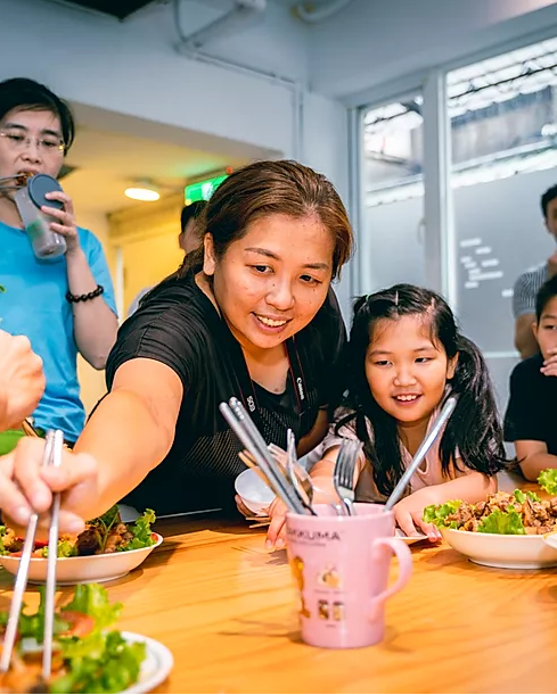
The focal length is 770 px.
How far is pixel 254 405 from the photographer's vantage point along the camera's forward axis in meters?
1.34

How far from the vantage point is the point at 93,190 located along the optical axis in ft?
16.6

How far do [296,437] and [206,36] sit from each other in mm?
2194

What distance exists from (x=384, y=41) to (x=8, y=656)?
11.1ft

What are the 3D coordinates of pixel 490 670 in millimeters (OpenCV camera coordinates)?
(161, 246, 588)

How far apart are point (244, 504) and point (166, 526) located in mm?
135

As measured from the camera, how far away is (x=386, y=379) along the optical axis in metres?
1.52

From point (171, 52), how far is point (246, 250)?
7.50 feet

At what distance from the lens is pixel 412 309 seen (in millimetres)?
1562

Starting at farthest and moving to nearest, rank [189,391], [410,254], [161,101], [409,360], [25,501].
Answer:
[410,254] > [161,101] > [409,360] > [189,391] > [25,501]

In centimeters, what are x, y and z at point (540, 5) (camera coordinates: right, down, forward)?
(99, -130, 292)

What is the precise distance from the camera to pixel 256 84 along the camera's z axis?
3521mm

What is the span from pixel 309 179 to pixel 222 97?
2.25 meters

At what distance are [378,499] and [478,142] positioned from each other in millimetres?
2500

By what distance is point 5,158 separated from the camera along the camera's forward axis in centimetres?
204

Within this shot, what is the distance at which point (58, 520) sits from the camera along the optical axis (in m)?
0.65

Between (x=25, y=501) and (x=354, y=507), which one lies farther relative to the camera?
(x=354, y=507)

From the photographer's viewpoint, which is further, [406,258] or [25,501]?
[406,258]

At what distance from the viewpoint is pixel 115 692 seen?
517 mm

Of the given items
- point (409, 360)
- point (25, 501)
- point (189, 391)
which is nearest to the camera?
point (25, 501)

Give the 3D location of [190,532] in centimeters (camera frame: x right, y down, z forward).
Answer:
(-13, 28, 117)

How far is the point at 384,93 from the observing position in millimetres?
3723

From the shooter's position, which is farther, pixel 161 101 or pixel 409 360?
pixel 161 101
